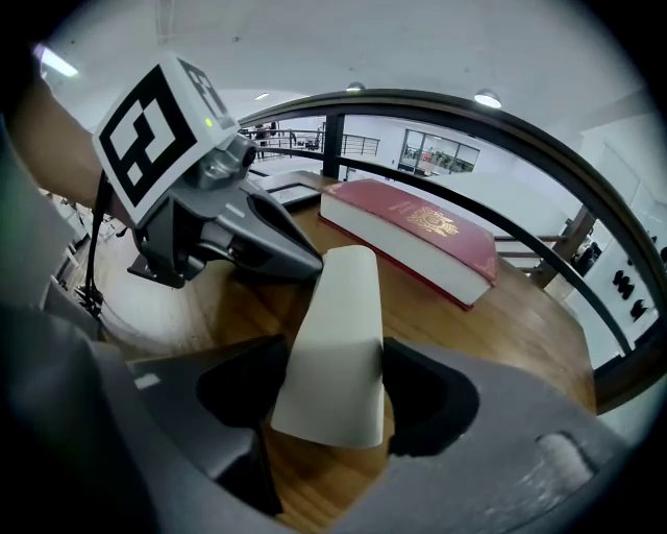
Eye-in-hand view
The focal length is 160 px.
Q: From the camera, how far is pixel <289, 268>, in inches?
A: 5.0 in, roughly.
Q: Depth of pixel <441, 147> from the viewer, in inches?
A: Roughly 156.6 in.
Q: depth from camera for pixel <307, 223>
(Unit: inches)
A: Around 10.1 in.
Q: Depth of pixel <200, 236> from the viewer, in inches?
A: 3.5 in.
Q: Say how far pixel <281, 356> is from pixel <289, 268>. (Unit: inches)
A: About 2.7 in, straight-line.
